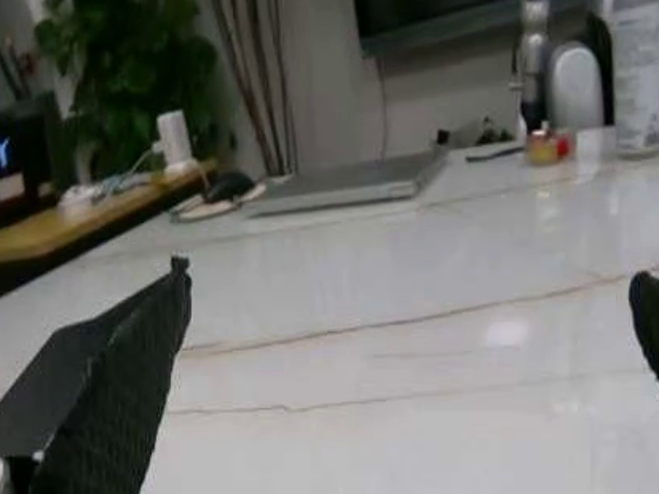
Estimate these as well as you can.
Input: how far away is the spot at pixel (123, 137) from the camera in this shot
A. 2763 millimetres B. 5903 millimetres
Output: A
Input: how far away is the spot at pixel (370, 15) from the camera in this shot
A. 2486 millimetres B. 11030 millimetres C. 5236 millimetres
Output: A
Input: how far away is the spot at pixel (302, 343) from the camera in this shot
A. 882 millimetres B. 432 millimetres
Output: B
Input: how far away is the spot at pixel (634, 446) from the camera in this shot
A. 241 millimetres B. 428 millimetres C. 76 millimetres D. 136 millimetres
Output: A
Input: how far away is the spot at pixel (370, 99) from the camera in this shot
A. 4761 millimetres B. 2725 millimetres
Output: B
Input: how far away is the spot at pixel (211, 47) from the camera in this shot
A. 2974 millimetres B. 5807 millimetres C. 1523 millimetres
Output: A
